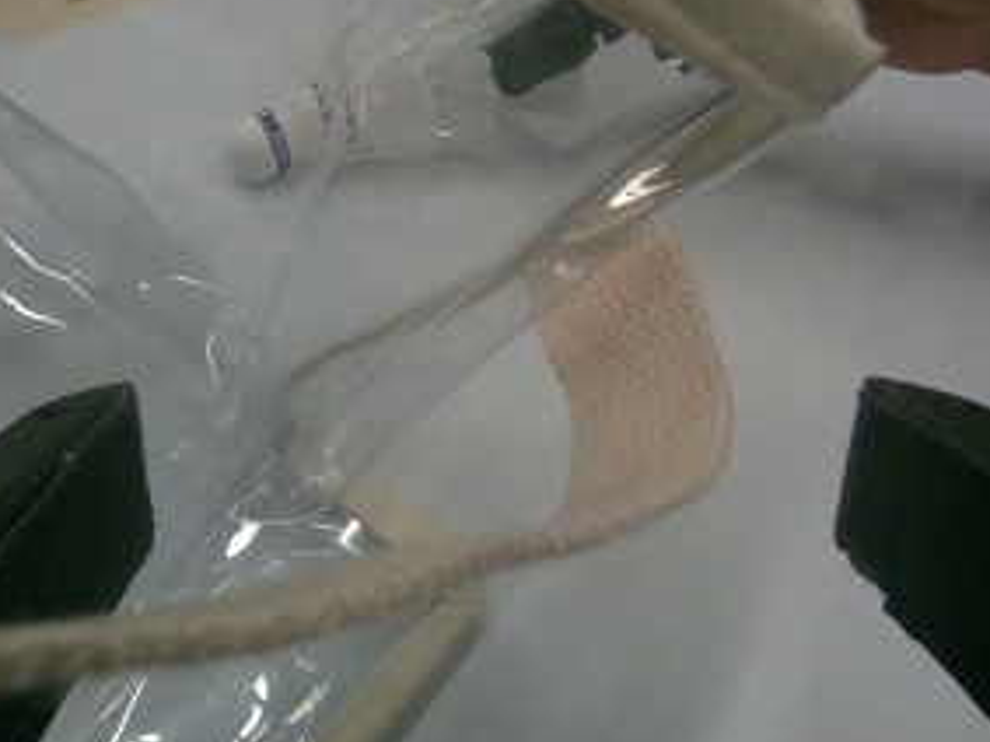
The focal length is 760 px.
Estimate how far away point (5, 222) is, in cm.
27.1
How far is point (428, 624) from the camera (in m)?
0.170
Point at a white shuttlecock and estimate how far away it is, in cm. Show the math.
Position in the image: (274, 141)
Opposite edges: (227, 163), (324, 114)
Apparent span = sqrt((324 - 227)^2 + (163 - 114)^2) = 109 px
Physical span: about 4.6 cm
Distance from the camera = focal length * physical span / apparent span = 760 * 4.6 / 109 = 32.1 cm
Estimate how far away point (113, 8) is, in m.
0.412
